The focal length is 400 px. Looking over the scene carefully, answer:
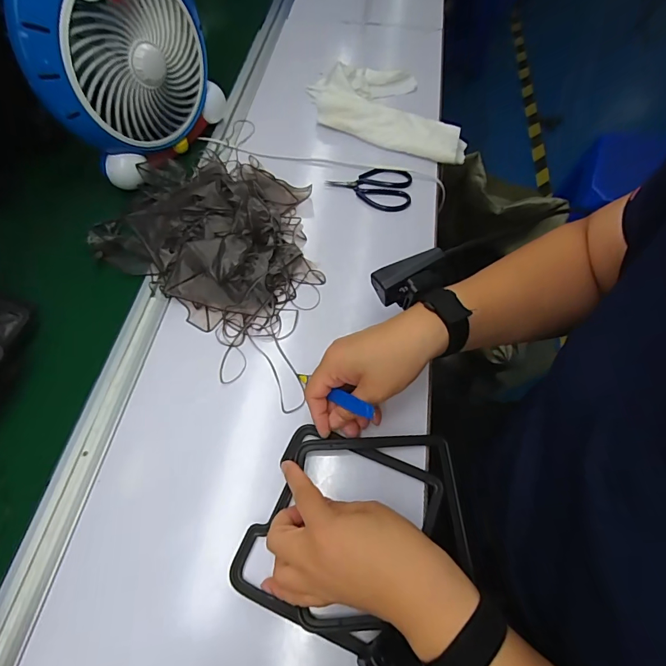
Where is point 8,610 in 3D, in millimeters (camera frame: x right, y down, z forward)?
(-255, 218, 318)

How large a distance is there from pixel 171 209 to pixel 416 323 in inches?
13.34

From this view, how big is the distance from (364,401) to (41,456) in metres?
0.425

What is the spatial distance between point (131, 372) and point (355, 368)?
239 mm

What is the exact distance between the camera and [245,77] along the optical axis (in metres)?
0.685

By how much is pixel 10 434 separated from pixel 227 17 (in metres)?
1.208

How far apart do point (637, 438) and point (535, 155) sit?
1790 mm

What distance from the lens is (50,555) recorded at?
13.39 inches

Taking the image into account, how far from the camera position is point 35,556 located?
0.336 metres

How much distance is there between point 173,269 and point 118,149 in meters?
0.183

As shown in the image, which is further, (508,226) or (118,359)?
(508,226)

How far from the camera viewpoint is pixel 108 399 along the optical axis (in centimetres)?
40.3

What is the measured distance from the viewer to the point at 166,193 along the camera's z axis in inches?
20.78

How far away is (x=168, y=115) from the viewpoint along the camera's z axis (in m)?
0.534

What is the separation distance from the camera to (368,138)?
23.18 inches

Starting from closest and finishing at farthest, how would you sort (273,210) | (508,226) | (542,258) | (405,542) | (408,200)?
1. (405,542)
2. (542,258)
3. (273,210)
4. (408,200)
5. (508,226)

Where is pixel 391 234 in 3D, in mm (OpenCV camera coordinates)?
(84, -143, 583)

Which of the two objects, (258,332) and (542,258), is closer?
(542,258)

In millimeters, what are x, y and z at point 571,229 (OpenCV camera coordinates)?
(231, -101, 391)

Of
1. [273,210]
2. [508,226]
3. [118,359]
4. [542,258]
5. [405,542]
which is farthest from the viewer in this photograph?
[508,226]

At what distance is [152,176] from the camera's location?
53.9cm

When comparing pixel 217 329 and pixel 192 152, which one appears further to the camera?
pixel 192 152

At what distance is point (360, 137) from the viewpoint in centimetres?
59.0
